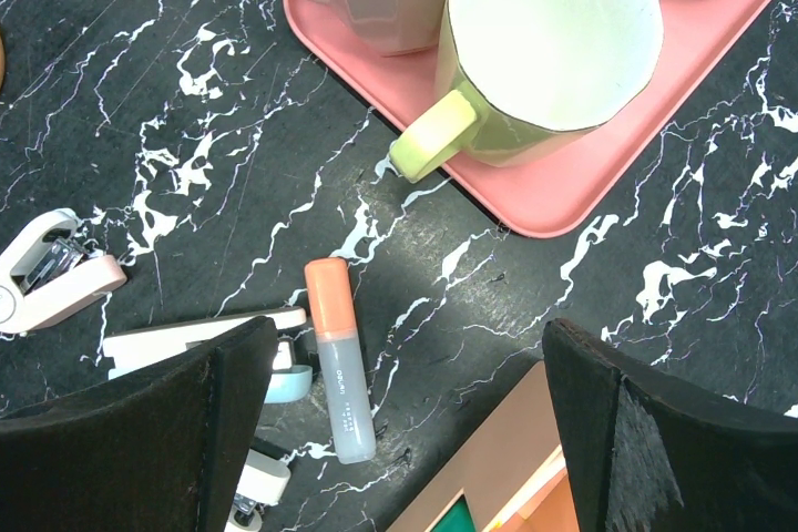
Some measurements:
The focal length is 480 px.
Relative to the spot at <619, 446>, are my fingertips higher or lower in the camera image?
Higher.
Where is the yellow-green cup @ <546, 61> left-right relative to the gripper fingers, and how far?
Right by 5.1 cm.
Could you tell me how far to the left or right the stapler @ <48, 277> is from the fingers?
Left by 19.4 cm.
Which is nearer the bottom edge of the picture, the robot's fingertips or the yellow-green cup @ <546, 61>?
The robot's fingertips.
